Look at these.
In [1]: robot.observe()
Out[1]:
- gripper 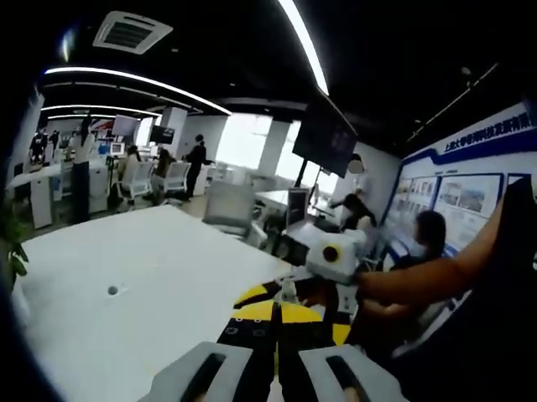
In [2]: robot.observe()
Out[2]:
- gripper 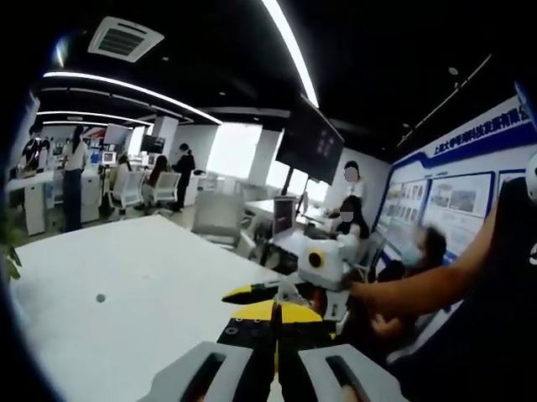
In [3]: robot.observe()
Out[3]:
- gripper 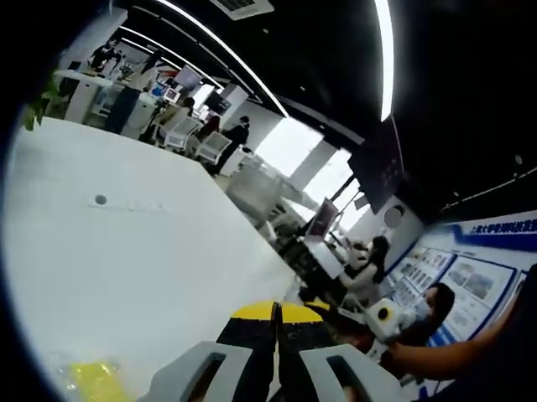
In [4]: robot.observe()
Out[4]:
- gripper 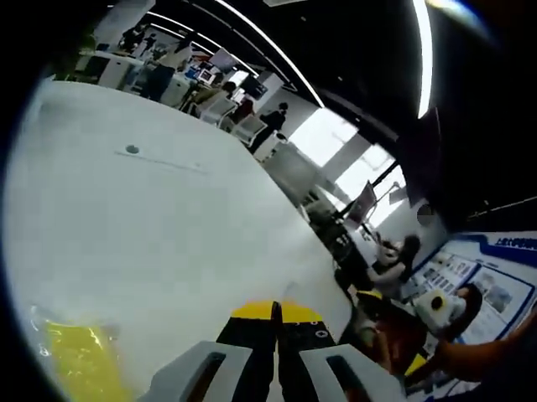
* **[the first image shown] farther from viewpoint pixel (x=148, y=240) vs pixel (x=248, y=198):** pixel (x=248, y=198)
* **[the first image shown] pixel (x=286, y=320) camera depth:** 0.3 ft
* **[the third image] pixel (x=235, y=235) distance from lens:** 2.2 ft
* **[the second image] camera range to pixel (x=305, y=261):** 0.8 ft
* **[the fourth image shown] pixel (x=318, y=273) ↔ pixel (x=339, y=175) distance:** 14.1 ft
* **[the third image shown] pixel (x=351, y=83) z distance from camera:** 6.7 ft
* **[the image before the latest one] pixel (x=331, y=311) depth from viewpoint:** 0.9 ft
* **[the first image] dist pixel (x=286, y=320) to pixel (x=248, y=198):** 5.2 ft
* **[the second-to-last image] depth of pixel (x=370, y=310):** 0.9 ft
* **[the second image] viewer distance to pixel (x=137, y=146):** 14.6 ft
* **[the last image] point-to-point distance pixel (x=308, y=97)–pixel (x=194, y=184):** 19.6 ft
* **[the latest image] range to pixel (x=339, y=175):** 14.2 ft
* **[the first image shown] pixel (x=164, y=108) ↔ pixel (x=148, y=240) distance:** 20.7 ft
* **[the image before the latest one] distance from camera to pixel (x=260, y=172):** 5.2 ft
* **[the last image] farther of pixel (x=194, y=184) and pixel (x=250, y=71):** pixel (x=250, y=71)
